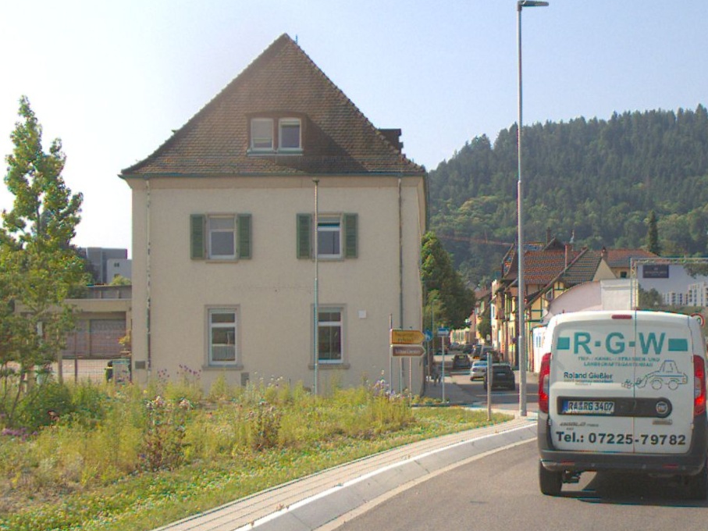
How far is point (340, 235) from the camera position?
166 feet

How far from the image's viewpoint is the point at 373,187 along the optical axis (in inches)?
1988

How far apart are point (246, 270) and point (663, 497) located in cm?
3901

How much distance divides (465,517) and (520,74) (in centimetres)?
1573

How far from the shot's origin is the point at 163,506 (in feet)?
37.7

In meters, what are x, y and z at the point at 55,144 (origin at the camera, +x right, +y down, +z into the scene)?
(-6.07, -2.35, 26.52)

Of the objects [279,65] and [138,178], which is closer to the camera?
[138,178]

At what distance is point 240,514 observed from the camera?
10.1 m

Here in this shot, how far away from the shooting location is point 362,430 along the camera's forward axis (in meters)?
21.9

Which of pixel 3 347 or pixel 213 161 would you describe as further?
pixel 213 161

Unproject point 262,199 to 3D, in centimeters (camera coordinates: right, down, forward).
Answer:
(-359, -250, 5085)

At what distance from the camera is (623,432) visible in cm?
1201

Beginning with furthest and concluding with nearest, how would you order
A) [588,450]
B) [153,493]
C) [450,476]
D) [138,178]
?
[138,178] → [450,476] → [153,493] → [588,450]

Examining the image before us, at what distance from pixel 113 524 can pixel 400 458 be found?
5.51 metres

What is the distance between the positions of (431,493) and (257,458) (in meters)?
4.16

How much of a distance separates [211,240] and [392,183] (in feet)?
24.6

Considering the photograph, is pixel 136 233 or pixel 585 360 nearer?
pixel 585 360

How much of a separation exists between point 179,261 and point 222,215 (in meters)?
2.43

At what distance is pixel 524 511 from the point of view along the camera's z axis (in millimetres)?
11407

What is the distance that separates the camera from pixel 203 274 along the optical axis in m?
50.8

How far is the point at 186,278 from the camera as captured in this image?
167 ft

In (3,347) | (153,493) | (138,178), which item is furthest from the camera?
(138,178)

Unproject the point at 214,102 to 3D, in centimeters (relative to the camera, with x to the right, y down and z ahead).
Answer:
(-573, -639, 5311)
